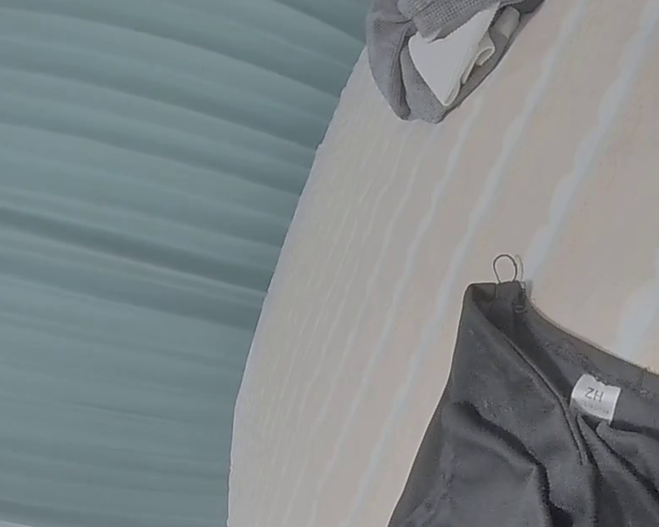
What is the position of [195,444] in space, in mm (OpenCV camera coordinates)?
(-690, 823, 2081)

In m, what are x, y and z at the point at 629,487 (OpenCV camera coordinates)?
(0.089, 0.066, 0.100)

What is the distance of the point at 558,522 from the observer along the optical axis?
12.2 centimetres

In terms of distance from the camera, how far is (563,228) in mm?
195

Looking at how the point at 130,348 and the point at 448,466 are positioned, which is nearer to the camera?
the point at 448,466

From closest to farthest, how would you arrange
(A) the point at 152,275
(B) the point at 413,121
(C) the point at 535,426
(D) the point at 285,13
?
1. (C) the point at 535,426
2. (B) the point at 413,121
3. (D) the point at 285,13
4. (A) the point at 152,275

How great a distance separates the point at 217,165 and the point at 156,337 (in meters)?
0.731

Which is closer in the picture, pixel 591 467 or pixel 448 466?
pixel 591 467

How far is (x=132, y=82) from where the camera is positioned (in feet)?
4.915

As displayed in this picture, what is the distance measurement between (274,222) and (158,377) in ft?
2.772

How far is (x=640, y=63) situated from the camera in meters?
0.178

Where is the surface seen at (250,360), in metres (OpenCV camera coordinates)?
(-0.263, 0.303, 1.457)

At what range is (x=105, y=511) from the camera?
2158 millimetres

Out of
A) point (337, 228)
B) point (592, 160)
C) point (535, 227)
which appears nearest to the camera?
point (592, 160)

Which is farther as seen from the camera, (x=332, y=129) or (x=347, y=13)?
(x=347, y=13)

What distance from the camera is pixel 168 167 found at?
5.307 ft

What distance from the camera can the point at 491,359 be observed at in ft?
0.596

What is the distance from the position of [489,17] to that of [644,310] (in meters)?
0.264

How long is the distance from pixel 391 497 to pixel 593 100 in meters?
0.278

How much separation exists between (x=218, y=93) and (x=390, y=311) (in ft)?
4.560

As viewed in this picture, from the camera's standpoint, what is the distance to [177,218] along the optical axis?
1687 mm

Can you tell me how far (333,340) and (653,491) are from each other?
1.434 feet

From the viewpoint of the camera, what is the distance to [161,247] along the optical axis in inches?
67.75
